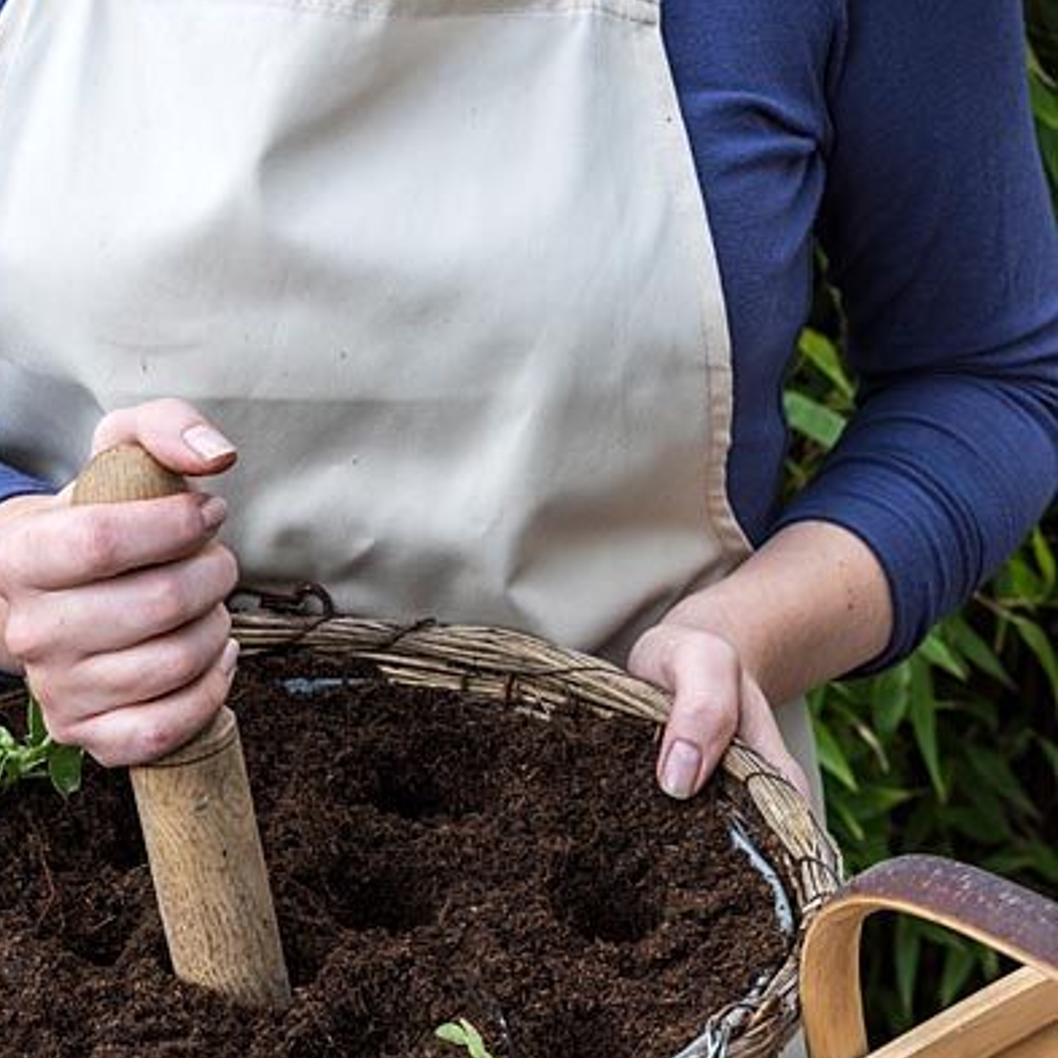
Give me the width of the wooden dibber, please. 0.04 meters
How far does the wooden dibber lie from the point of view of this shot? 1.42 meters
